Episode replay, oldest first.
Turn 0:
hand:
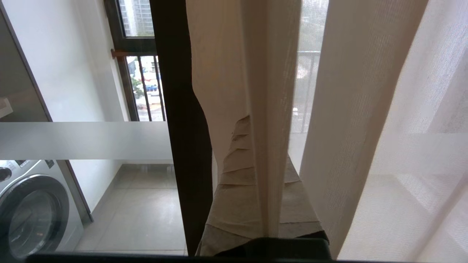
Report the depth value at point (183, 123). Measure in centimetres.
30
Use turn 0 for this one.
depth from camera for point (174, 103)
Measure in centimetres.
29
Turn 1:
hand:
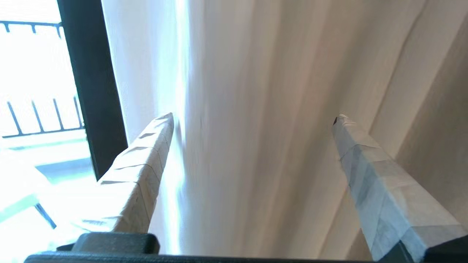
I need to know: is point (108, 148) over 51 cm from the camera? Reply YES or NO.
NO.
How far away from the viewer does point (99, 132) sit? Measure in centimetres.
35
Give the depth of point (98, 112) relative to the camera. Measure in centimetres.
34
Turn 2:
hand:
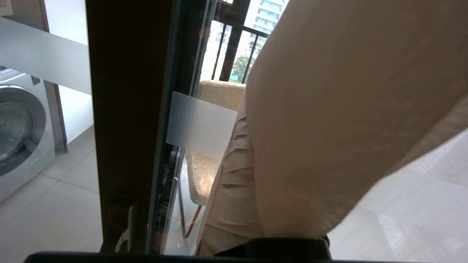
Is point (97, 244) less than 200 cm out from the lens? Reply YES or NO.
YES.
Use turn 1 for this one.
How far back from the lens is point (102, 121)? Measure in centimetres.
35
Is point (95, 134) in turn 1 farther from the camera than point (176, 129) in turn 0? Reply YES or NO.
YES.
